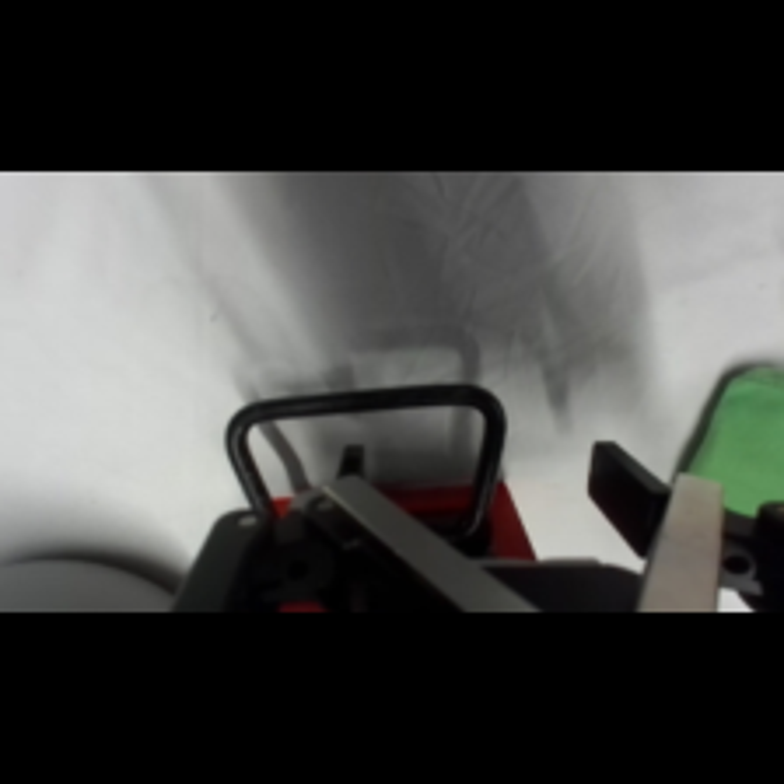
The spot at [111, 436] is 0.0 inches above the work surface.
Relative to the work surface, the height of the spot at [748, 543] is 3.3 inches.
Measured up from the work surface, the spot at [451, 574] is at 4.2 inches.
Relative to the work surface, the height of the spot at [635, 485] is 2.5 inches.
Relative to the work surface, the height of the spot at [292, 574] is 3.5 inches.
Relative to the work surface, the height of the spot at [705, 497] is 3.1 inches.
